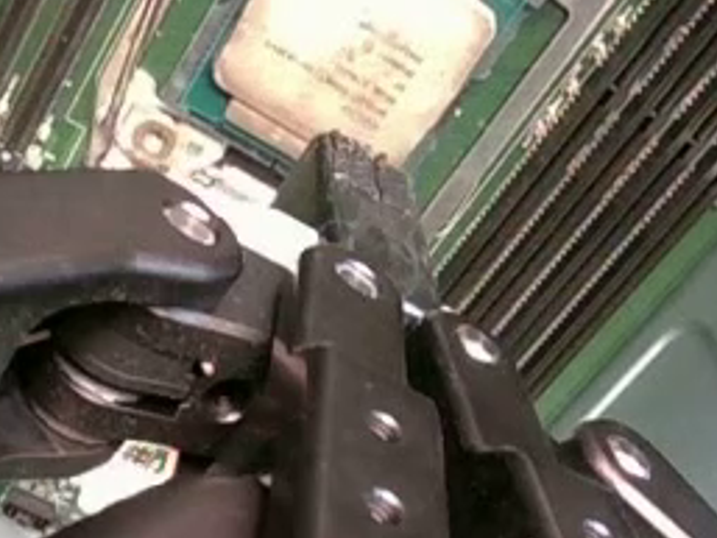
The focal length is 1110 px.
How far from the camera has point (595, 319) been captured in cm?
25.2

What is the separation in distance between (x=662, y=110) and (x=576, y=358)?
6.0cm

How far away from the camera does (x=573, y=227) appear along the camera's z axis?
0.24 metres

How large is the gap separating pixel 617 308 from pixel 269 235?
0.13 m

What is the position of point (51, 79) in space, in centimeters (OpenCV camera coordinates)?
(-6.1, -3.7, 21.9)

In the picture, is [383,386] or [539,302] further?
[539,302]

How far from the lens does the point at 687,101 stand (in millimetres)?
232

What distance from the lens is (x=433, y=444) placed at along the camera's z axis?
0.330 ft

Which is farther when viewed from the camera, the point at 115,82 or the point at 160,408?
the point at 115,82

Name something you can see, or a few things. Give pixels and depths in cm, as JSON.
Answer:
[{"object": "cpu", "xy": [369, 20], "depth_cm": 21.3}]

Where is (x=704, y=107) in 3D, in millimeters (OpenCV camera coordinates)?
(68, -32, 231)

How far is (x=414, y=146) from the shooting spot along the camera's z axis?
22.6 centimetres

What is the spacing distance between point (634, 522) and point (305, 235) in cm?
5.6

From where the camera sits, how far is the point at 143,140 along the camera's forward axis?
221 mm

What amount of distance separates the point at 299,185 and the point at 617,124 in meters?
0.09

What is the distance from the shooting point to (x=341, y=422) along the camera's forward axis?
95 mm

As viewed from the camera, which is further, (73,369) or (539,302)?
(539,302)

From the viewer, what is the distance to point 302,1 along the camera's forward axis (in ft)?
0.69
